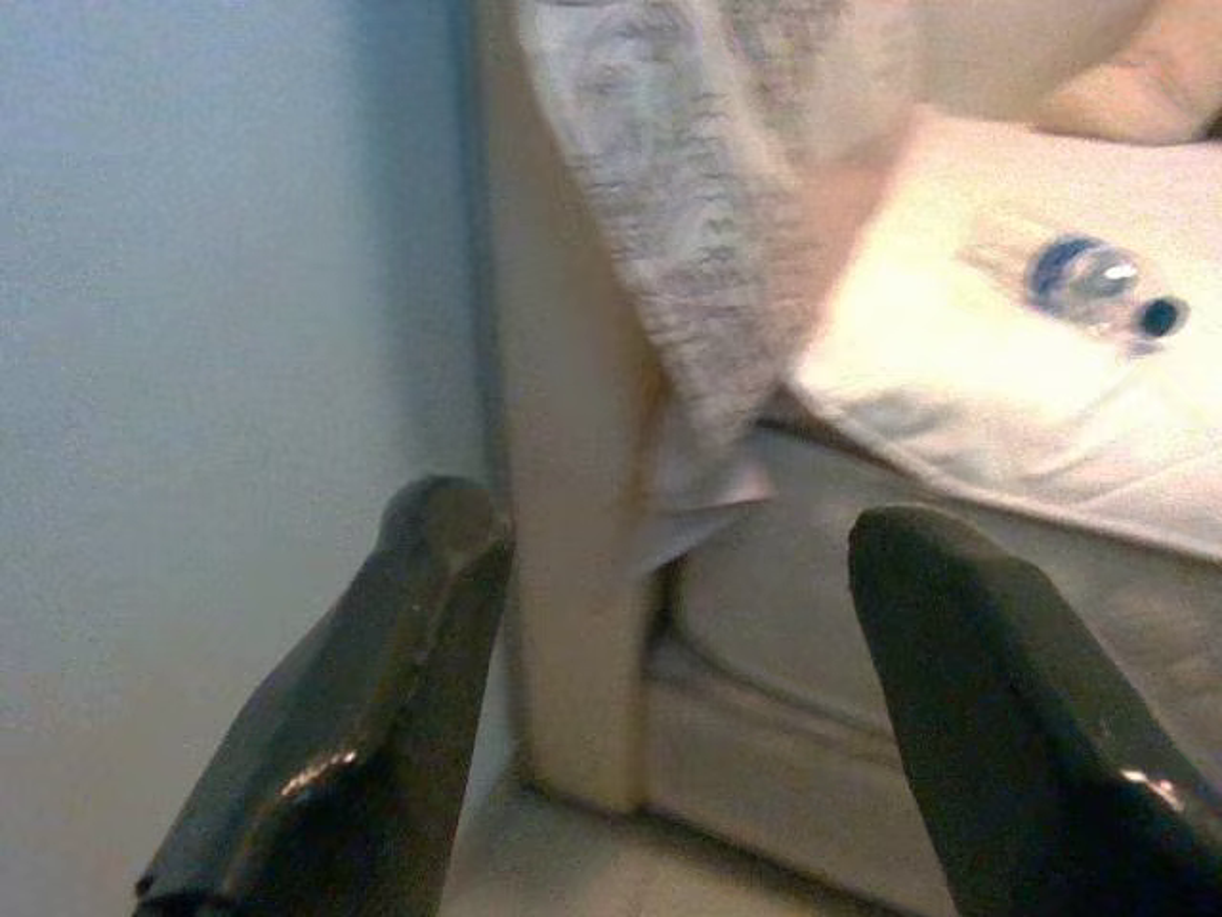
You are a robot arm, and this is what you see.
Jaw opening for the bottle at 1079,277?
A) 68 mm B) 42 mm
A)
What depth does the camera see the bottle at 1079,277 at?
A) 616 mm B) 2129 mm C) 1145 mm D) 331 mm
A)
